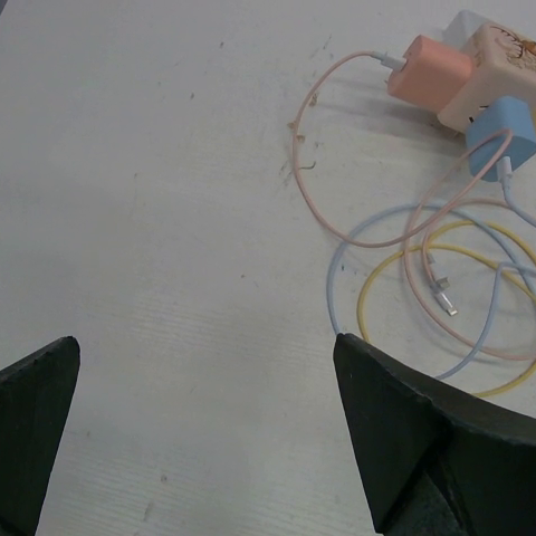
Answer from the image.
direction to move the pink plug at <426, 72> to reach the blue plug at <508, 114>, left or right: right
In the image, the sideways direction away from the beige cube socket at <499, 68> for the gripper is left.
